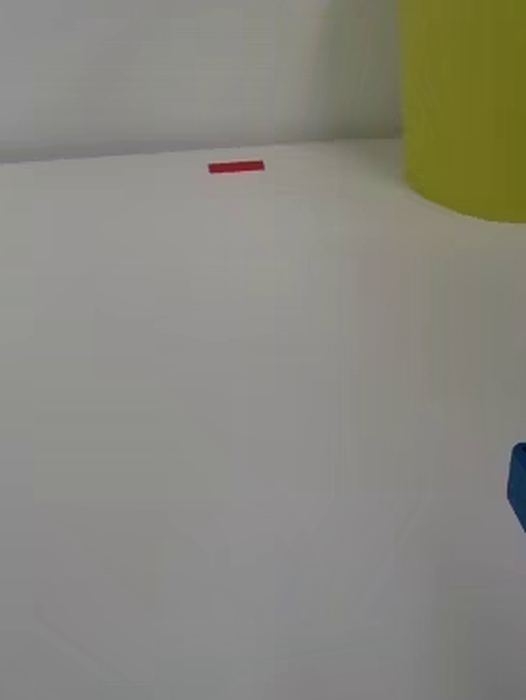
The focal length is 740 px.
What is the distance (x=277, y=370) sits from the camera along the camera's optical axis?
397mm

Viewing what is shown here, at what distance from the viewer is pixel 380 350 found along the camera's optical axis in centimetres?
40.9

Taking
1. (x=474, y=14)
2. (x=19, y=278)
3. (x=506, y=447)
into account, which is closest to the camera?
(x=506, y=447)

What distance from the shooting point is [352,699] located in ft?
0.851

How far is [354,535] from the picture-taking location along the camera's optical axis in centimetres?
31.1

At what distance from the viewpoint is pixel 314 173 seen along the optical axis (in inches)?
23.31

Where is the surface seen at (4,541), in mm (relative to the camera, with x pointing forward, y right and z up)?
(311, -106, -78)

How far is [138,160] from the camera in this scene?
0.626 m

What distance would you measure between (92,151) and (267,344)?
12.58 inches

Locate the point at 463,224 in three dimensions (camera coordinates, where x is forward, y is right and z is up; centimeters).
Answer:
(51.2, 13.9, 8.8)

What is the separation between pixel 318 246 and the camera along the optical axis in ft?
1.635

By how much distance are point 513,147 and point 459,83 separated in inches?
2.20

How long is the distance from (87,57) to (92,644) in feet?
1.555

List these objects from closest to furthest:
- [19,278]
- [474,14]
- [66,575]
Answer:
[66,575], [474,14], [19,278]

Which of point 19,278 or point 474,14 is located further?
point 19,278

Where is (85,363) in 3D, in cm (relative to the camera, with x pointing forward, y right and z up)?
(40.6, -9.8, -0.6)

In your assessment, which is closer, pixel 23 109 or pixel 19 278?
pixel 19 278

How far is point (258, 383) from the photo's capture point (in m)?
0.388

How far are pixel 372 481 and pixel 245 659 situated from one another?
9.8 cm

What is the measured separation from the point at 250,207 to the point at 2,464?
28.1 centimetres

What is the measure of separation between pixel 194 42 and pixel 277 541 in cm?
43.5

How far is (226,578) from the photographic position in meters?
0.296

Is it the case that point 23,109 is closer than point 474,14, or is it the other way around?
point 474,14
